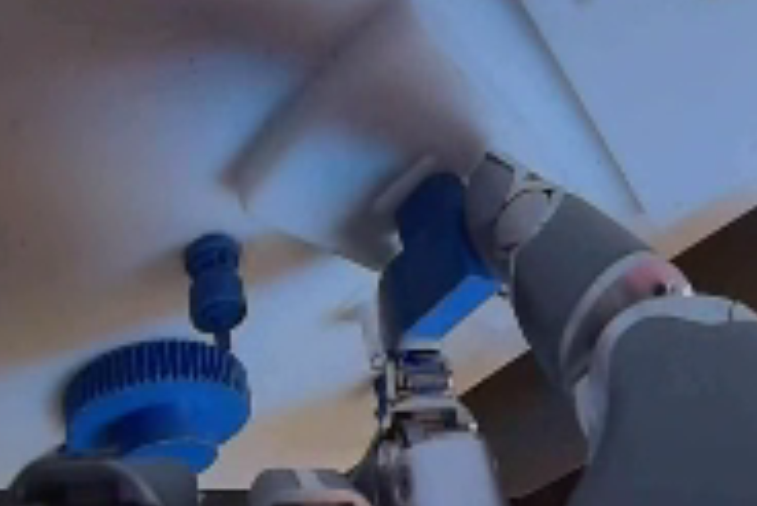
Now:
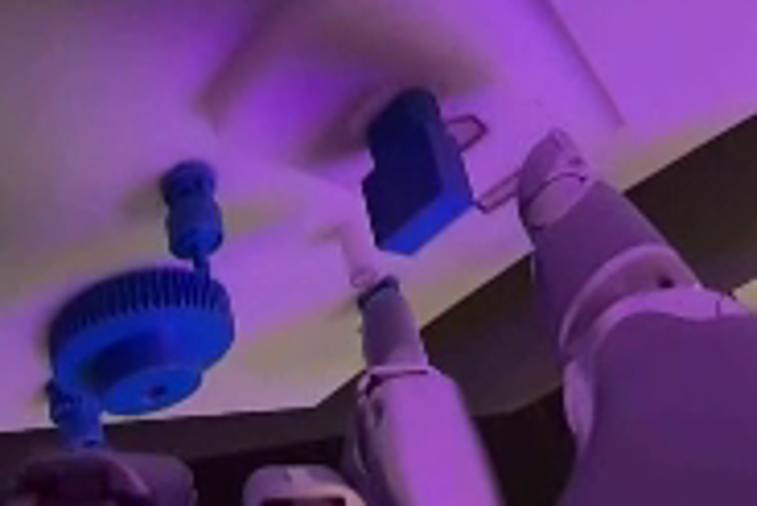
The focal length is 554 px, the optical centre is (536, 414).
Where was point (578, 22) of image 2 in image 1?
[601, 111]
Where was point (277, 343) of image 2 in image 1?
[293, 422]
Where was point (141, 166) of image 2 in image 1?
[166, 236]
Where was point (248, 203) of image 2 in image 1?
[271, 281]
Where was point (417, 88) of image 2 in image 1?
[444, 172]
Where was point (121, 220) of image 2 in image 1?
[143, 289]
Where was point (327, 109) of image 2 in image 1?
[354, 188]
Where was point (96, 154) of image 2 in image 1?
[121, 218]
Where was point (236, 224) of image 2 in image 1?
[258, 300]
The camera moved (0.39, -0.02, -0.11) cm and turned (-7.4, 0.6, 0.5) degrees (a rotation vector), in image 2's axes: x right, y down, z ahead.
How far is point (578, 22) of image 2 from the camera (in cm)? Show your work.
In image 1: (601, 111)
Lens distortion: too large to triangulate
Depth by eye ~ 11.5 cm
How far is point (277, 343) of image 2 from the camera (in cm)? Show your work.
In image 1: (293, 422)
Lens distortion: too large to triangulate
Depth by eye ~ 22.4 cm
